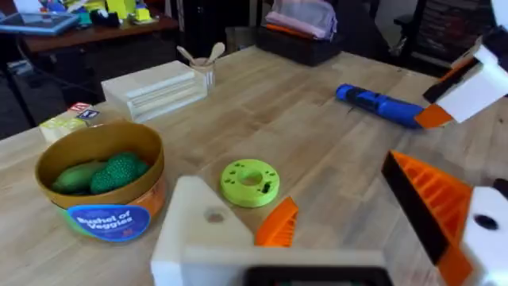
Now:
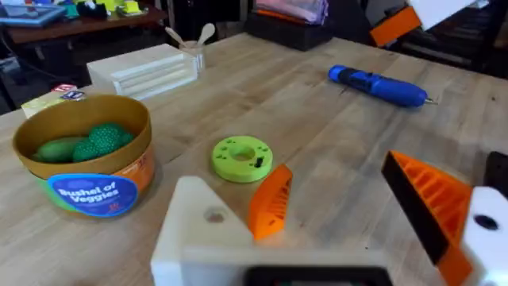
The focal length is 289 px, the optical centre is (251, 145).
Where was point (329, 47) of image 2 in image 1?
[338, 62]
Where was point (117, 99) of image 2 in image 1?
[131, 127]
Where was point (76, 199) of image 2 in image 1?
[93, 226]
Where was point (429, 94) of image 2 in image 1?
hidden
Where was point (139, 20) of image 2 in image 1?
[150, 28]
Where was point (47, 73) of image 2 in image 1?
[60, 80]
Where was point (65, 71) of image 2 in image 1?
[77, 79]
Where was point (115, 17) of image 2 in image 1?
[127, 25]
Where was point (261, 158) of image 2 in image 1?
[268, 183]
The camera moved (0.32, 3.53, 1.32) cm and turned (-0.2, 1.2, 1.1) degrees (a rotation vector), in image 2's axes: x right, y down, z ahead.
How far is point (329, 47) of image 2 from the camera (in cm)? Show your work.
In image 1: (338, 62)
Lens distortion: small
Without the rotation = (338, 62) rotated by (0.2, -1.2, -1.1) degrees = (330, 60)
Parallax in y = 60 - 47 = 13 px
Pixels from centre = 60 - 145 = -85 px
Depth = (focal length * move down - pixels from centre * move ahead) / parallax = (289 * 3.53 - (-85) * 1.32) / 13 = (1020.17 - (-112.2)) / 13 = 1132.37 / 13 = 87.1 cm
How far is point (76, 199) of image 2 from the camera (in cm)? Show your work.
In image 1: (93, 226)
Lens distortion: small
Without the rotation = (93, 226) rotated by (0.2, -1.2, -1.1) degrees = (87, 229)
Parallax in y = 229 - 199 = 30 px
Pixels from centre = 229 - 145 = 84 px
Depth = (focal length * move down - pixels from centre * move ahead) / parallax = (289 * 3.53 - 84 * 1.32) / 30 = (1020.17 - 110.88) / 30 = 909.29 / 30 = 30.3 cm
